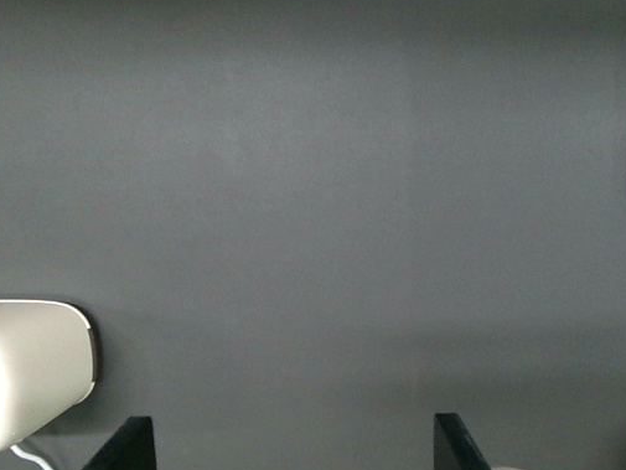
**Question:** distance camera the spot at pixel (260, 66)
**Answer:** approx. 58.3 cm

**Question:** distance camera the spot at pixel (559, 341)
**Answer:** approx. 57.0 cm

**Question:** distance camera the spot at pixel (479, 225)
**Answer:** approx. 57.1 cm

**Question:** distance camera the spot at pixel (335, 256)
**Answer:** approx. 58.7 cm

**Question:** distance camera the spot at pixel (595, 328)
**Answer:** approx. 56.5 cm

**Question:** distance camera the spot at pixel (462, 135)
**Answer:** approx. 56.7 cm

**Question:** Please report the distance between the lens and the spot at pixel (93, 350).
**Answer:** approx. 60.4 cm

